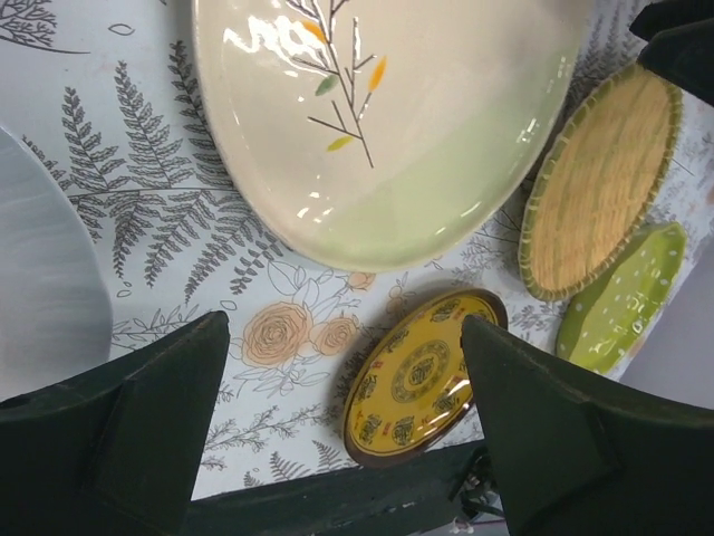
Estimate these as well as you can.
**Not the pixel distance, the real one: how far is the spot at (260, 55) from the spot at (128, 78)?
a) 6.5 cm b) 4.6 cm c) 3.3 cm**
b

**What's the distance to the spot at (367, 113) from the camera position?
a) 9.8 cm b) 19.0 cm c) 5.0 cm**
b

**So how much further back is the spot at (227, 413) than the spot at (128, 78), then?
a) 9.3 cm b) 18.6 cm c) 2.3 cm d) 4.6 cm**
a

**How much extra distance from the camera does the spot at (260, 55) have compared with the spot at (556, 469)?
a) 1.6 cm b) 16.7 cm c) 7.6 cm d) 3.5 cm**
c

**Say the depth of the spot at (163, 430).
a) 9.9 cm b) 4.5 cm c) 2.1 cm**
a

